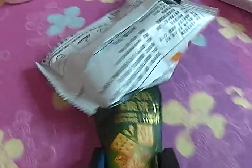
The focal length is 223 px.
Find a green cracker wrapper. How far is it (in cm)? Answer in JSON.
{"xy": [134, 138], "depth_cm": 11.4}
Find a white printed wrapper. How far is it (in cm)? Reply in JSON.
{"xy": [128, 52], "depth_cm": 13.1}
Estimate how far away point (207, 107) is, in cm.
15.0
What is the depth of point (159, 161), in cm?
11.4
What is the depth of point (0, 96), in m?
0.15
